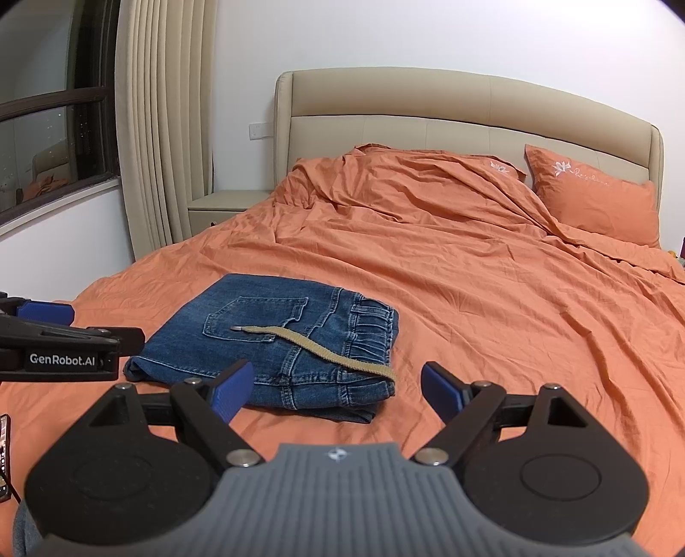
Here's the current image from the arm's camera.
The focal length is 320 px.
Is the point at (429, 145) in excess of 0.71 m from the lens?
yes
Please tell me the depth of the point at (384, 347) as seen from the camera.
approx. 0.407 m
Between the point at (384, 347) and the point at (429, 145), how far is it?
approx. 1.148 m
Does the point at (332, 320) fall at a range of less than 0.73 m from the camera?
yes
